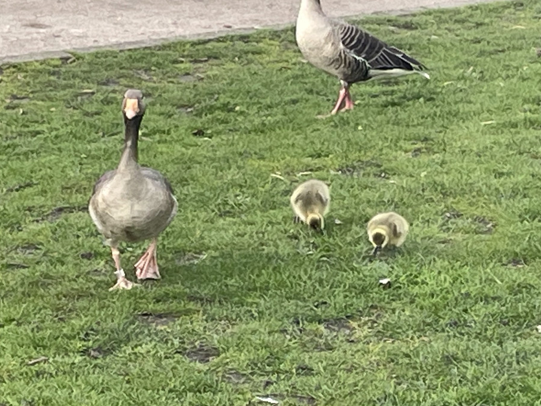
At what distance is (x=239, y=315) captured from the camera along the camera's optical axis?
5.06 meters

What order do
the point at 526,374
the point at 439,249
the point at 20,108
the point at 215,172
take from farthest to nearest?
the point at 20,108 → the point at 215,172 → the point at 439,249 → the point at 526,374

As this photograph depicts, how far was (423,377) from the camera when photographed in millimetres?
4532

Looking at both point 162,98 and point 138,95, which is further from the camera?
point 162,98

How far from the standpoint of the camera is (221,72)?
30.1 feet

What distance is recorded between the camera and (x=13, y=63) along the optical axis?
914 cm

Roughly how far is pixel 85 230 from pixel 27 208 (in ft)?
1.62

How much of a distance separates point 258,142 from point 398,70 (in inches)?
59.9

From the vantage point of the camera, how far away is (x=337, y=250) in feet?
18.9

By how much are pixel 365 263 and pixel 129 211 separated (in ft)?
4.08

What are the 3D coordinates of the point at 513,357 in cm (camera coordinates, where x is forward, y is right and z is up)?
(467, 100, -63)

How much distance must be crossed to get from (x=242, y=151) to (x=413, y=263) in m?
2.09

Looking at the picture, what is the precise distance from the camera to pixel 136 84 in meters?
8.75

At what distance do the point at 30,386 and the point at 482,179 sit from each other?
10.8 feet

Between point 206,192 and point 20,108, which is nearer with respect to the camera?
point 206,192

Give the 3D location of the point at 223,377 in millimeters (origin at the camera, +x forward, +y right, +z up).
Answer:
(4532, -189, -703)

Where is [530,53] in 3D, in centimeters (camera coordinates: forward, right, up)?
(966, 218, 125)

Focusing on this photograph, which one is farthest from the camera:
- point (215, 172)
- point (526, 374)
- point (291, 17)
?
point (291, 17)

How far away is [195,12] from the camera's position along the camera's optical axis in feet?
37.1

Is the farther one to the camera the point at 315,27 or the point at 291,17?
the point at 291,17

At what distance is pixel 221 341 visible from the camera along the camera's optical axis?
4.80 m

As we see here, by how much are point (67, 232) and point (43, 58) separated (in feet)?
12.2

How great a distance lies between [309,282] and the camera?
5.37 metres
